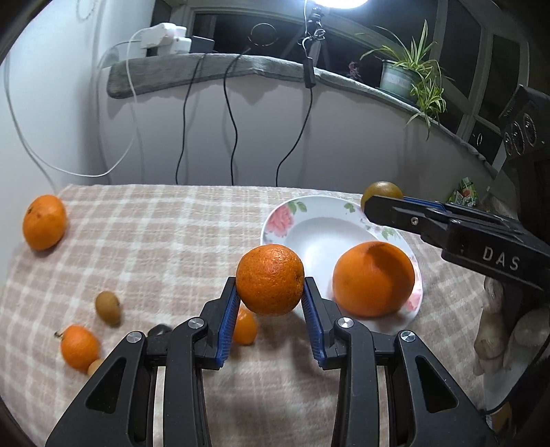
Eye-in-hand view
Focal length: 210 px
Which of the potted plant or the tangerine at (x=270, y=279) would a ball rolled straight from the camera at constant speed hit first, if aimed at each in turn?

the tangerine

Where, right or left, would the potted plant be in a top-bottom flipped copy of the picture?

right

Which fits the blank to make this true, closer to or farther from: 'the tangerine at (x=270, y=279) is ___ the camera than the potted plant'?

closer to

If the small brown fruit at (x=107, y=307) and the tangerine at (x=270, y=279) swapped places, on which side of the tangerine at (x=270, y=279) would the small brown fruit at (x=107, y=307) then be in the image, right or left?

right

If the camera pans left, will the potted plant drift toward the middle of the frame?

no

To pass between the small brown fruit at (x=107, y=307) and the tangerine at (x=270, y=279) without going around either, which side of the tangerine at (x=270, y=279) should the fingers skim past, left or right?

left

